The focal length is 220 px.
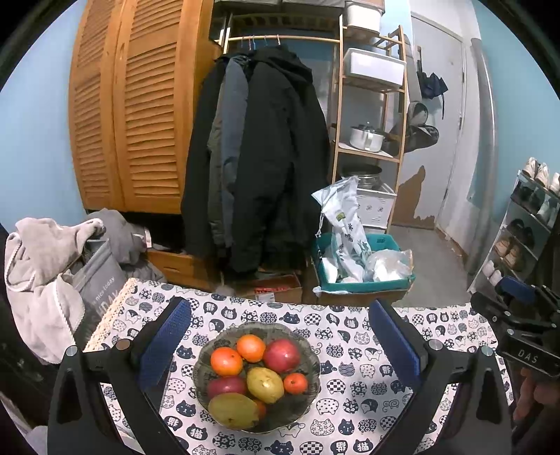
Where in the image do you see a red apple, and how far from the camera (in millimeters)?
[282, 354], 345 millimeters

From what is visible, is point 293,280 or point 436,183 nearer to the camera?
point 293,280

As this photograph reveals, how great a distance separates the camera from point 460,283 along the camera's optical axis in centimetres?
107.0

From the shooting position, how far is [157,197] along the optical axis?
0.734m

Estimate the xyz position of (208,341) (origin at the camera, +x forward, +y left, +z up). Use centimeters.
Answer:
(42.8, 15.9, -23.8)

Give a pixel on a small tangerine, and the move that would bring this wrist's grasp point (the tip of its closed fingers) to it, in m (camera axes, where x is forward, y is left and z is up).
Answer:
(295, 382), offset (0.182, -0.030, -0.222)

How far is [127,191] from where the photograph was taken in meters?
0.729

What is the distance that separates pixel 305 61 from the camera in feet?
2.621

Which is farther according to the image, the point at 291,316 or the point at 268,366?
the point at 291,316

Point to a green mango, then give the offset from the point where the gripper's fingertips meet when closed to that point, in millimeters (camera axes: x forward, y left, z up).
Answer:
(233, 410), offset (98, 64, -216)

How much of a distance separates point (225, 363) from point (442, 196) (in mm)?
2075

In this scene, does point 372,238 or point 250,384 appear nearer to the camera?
point 250,384

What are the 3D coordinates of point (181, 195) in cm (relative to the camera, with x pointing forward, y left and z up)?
(72.1, 35.7, 14.9)

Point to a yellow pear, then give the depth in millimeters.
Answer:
(265, 384), 301 millimeters

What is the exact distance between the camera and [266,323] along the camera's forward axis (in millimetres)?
469

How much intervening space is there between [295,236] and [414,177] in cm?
138.1

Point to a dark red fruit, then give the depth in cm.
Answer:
(226,386), 29.5 cm

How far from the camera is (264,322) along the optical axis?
18.57 inches

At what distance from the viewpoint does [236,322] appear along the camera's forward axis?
46.9 cm

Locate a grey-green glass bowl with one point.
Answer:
(310, 350)

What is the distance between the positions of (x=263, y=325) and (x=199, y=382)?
0.637 ft

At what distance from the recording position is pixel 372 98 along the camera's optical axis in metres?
0.850

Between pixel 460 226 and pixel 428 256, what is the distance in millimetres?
510
